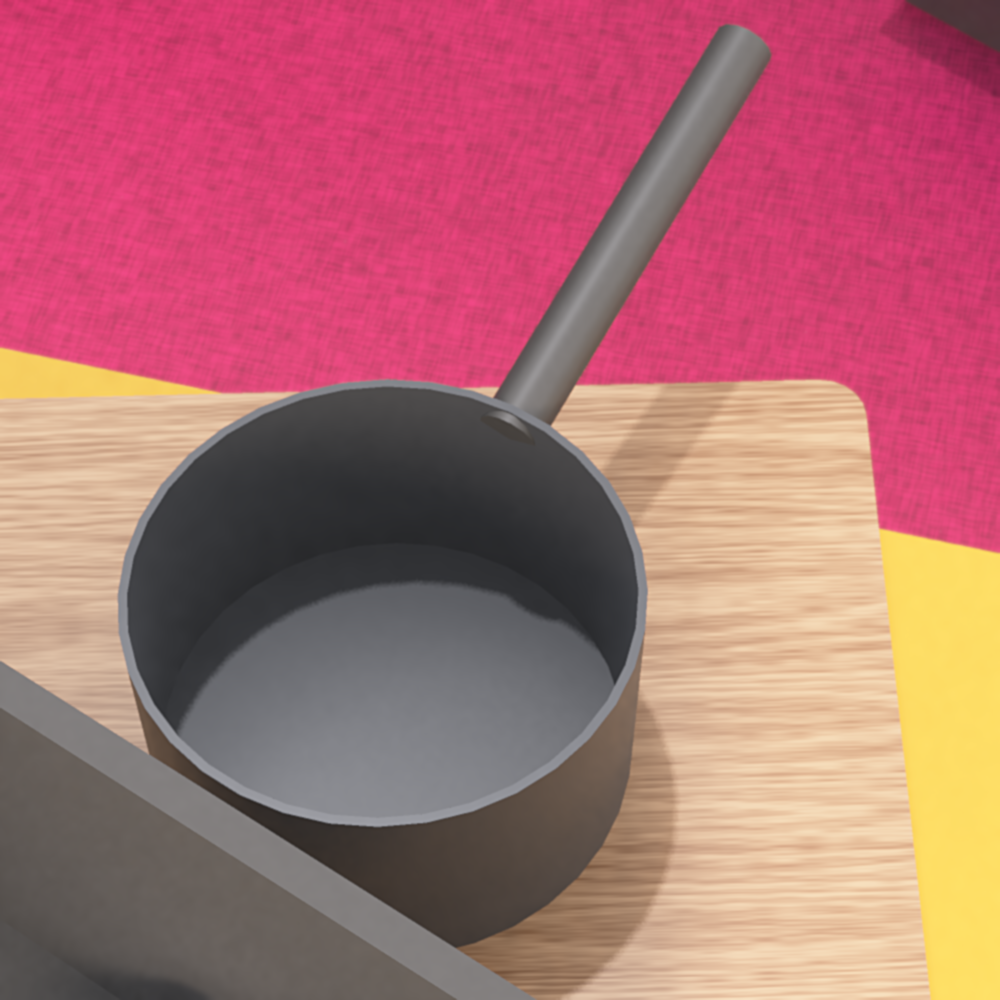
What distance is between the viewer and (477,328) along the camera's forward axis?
7.349 feet

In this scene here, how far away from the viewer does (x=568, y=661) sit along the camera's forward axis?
1.095m

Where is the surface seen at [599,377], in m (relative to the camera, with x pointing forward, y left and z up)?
(2.214, -0.070, 0.087)

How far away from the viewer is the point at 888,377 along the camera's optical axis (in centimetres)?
221.2

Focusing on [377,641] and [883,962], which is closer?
[883,962]

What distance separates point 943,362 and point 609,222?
118.0cm

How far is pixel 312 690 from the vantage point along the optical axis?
1089mm

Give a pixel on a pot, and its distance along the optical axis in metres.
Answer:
(423, 596), 1.110 metres

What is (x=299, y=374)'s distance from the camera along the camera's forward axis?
2218mm

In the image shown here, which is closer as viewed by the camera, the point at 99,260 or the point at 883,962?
the point at 883,962

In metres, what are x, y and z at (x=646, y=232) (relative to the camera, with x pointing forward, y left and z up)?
(1.072, -0.050, 0.092)

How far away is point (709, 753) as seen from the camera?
1.078 meters

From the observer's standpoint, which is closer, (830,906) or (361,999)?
(361,999)

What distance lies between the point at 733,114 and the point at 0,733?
1.169 feet

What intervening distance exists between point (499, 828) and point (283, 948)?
106mm

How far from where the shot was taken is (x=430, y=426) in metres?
1.066

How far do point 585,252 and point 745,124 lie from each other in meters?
1.300

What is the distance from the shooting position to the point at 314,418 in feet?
3.469
